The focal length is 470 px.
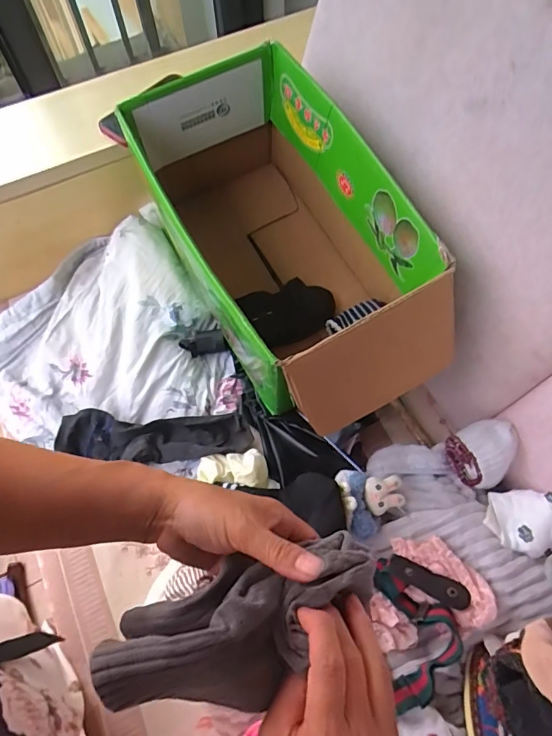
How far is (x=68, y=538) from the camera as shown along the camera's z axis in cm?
29.6

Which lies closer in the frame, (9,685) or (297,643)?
(297,643)

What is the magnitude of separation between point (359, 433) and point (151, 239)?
45.1 cm

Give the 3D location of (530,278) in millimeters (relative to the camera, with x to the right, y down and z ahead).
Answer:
(279, -99, 516)

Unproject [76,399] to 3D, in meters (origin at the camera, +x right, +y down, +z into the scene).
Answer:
(-0.310, 0.048, 0.729)

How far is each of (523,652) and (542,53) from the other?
21.51 inches

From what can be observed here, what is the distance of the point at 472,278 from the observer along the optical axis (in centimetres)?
60.0

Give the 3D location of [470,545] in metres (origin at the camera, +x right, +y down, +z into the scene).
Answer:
(0.231, 0.210, 0.559)

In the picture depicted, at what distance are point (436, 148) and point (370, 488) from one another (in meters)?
0.425

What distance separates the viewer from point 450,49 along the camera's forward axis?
53.8cm

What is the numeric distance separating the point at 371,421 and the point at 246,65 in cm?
52.5

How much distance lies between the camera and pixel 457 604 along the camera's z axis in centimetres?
53.6

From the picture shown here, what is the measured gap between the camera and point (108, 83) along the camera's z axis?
76.7 centimetres

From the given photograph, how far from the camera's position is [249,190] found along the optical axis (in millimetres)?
812

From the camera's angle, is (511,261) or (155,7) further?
(155,7)

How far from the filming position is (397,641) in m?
0.538

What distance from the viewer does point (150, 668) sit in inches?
10.01

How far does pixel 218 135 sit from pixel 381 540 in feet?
2.049

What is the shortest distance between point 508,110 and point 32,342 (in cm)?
73.7

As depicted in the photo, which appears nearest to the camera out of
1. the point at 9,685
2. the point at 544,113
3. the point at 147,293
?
the point at 9,685

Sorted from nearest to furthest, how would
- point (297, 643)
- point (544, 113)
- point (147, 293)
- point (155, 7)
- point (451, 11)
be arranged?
point (297, 643) → point (544, 113) → point (451, 11) → point (147, 293) → point (155, 7)

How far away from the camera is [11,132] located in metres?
0.733

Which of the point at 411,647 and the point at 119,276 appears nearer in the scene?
the point at 411,647
